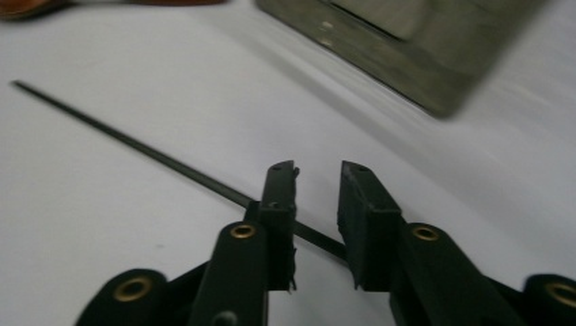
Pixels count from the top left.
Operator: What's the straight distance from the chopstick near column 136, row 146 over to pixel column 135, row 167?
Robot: 0.013 meters
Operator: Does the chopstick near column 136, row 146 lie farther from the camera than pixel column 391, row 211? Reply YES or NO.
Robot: YES
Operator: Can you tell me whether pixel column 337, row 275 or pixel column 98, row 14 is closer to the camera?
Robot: pixel column 337, row 275
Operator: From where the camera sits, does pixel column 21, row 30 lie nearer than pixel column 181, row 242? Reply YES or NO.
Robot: NO
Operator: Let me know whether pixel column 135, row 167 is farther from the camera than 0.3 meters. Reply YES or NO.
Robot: NO
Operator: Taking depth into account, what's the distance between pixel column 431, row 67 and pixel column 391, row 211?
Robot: 0.091 meters
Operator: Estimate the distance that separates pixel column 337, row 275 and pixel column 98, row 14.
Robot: 0.224 meters
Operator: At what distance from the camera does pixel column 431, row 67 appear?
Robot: 0.130 meters
